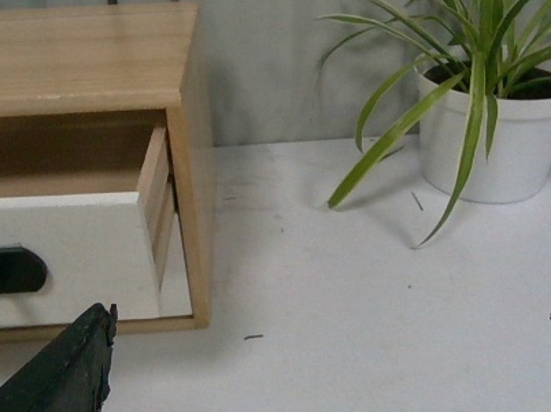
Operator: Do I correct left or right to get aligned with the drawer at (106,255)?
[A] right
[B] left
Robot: B
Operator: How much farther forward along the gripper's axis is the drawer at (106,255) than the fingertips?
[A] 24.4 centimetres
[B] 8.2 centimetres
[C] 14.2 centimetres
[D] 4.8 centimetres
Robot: C
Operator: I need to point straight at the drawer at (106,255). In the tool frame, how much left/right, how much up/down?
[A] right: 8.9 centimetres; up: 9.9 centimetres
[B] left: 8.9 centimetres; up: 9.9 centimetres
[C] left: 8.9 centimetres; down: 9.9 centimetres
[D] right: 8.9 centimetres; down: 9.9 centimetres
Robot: C
